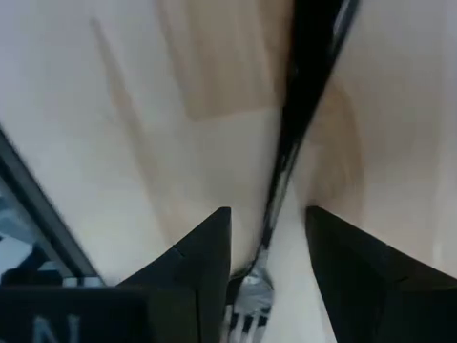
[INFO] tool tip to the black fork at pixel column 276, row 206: 0.6 centimetres.
